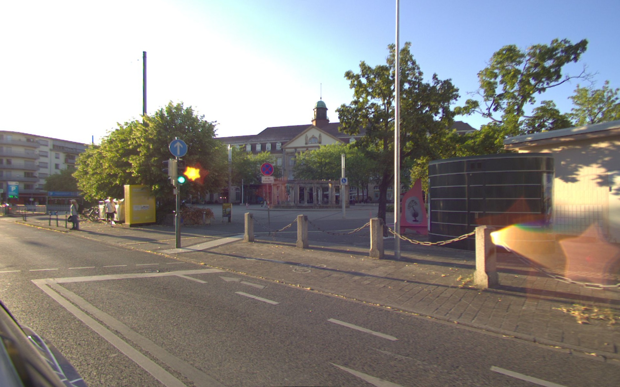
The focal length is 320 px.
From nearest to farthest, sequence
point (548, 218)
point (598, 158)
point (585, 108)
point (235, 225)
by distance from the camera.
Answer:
point (548, 218)
point (598, 158)
point (235, 225)
point (585, 108)

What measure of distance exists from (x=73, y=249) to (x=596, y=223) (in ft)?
60.8

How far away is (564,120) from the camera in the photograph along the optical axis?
1921 cm

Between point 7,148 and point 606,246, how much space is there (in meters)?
105

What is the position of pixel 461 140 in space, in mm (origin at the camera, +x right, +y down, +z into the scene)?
(10478, -3378, 21535)

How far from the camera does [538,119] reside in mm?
19999

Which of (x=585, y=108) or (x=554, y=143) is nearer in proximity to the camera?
(x=554, y=143)

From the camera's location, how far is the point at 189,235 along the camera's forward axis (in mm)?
15214

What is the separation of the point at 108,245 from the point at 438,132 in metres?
13.8

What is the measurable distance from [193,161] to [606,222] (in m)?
18.7

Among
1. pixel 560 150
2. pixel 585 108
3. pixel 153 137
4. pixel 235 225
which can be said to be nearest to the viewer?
pixel 560 150

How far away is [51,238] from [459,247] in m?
17.7

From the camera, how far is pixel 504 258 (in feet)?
27.0

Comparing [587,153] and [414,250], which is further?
[587,153]

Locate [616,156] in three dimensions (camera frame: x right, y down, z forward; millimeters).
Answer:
(10479, -1164, 10829)

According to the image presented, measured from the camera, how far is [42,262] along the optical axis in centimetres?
844

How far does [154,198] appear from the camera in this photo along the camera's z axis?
18.9m

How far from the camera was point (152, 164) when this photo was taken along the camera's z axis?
17712 mm

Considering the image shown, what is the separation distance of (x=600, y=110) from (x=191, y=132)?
94.6ft

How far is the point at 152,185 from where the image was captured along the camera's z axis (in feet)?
63.9

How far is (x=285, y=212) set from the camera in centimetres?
3687

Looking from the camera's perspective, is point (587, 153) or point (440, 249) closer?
point (440, 249)

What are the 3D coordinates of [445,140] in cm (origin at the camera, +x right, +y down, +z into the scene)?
(640, -229, 1469)
